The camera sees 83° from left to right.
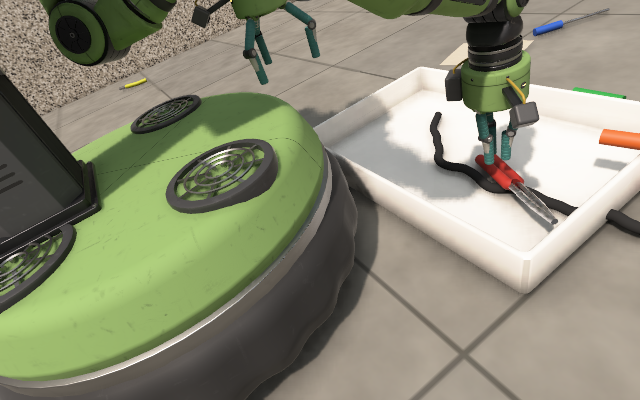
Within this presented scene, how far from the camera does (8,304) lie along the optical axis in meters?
0.35

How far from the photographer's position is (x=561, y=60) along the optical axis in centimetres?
89.4

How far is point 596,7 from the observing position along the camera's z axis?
42.28 inches

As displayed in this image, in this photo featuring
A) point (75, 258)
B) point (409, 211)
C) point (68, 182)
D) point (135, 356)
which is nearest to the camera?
point (135, 356)

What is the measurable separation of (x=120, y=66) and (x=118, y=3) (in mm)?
2146

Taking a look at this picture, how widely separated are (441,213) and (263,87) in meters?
1.07

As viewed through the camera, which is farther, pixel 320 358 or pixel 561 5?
pixel 561 5

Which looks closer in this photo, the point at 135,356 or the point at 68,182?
the point at 135,356

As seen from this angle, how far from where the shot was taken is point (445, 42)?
1210mm

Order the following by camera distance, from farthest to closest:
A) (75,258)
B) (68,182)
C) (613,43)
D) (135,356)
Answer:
(613,43)
(68,182)
(75,258)
(135,356)

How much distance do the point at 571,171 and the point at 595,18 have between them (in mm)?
729

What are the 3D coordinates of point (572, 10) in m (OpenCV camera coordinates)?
(0.768, -0.576, 1.108)

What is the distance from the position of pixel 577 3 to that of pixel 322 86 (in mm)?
834

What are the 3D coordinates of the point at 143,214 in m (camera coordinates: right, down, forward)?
(-0.200, 0.016, 0.412)

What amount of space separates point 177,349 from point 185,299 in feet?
0.18

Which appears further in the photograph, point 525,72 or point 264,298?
point 525,72

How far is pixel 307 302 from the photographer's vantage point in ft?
1.42

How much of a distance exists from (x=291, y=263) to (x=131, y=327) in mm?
170

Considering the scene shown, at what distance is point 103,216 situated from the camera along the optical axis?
43.7 centimetres

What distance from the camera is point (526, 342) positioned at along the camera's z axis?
1.373 feet

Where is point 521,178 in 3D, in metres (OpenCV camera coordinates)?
(0.310, -0.033, 0.561)

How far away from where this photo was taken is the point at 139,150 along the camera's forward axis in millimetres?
573

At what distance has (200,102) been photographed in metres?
0.67
